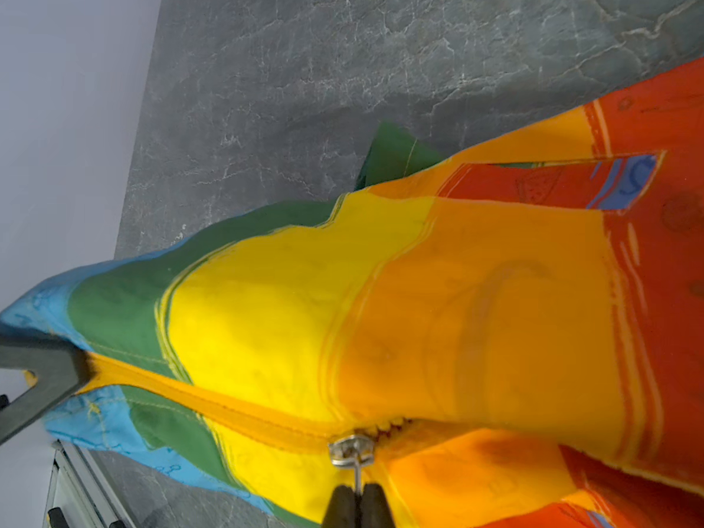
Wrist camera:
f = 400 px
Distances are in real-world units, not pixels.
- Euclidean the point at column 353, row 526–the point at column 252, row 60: 15 in
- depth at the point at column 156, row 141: 19 in
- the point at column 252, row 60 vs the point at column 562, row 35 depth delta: 7 in
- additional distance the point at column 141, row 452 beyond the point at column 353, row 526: 3 in
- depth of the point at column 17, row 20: 18 in
